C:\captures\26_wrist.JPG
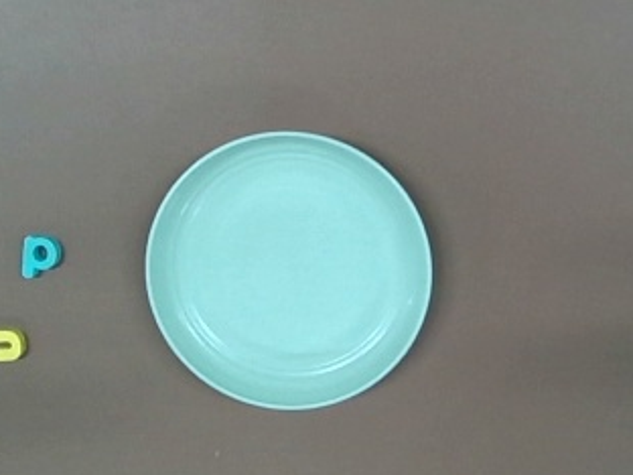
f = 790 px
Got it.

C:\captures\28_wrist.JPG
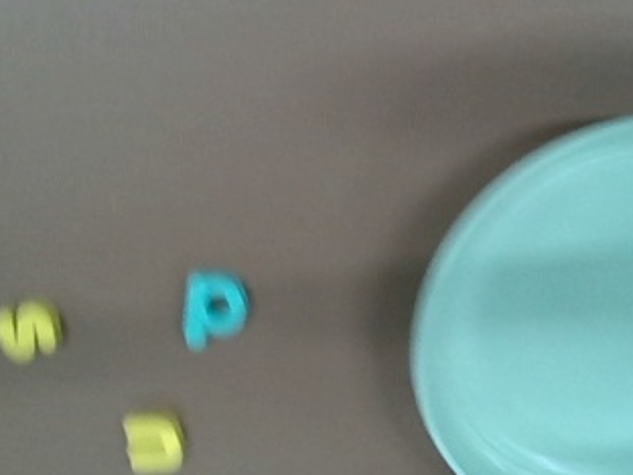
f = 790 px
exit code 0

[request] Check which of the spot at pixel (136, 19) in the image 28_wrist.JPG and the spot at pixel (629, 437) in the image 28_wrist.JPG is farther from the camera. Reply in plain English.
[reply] The spot at pixel (629, 437) in the image 28_wrist.JPG.
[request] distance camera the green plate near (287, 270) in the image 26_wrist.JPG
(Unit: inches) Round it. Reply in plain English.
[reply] It's 22 inches away.
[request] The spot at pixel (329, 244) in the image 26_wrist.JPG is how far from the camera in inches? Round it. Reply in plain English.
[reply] It's about 22 inches away.
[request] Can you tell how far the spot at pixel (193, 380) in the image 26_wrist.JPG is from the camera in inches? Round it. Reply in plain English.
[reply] That's 24 inches.
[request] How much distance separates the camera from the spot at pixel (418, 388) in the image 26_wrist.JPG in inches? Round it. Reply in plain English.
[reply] Its depth is about 23 inches.
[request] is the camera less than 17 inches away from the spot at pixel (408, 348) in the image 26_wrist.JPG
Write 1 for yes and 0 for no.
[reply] 0
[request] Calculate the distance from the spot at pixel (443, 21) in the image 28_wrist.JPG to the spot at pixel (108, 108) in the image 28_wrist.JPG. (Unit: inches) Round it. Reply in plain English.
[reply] About 5 inches apart.
